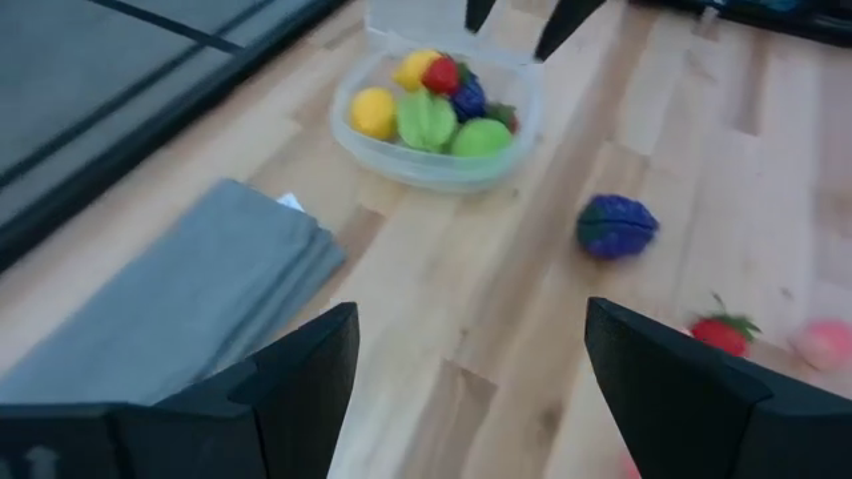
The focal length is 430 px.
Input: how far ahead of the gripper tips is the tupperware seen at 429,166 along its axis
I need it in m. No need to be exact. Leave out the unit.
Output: 0.23
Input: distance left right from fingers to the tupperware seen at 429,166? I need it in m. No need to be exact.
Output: 0.01 left
